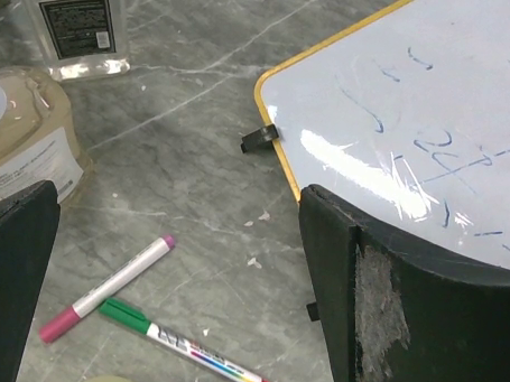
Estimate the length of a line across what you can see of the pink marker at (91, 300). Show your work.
Actual size ≈ 12.4 cm
Edge pixels: (41, 339), (173, 237)
Size in the image = √((173 − 41)² + (339 − 237)²) = 167 px
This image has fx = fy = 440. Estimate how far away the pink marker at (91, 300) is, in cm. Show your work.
Distance = focal length × actual size ÷ size in the image = 440 × 12.4 ÷ 167 = 32.7 cm
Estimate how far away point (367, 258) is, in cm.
9.7
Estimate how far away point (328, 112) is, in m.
0.367
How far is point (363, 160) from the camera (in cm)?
34.9
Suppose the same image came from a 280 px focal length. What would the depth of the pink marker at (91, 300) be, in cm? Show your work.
Distance = focal length × actual size ÷ size in the image = 280 × 12.4 ÷ 167 = 20.8 cm
